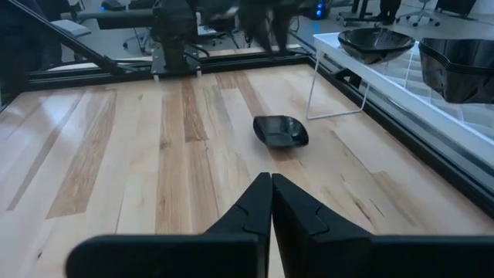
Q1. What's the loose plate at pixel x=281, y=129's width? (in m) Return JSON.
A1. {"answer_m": 0.086}

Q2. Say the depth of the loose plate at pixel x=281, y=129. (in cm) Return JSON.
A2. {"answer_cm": 41.3}

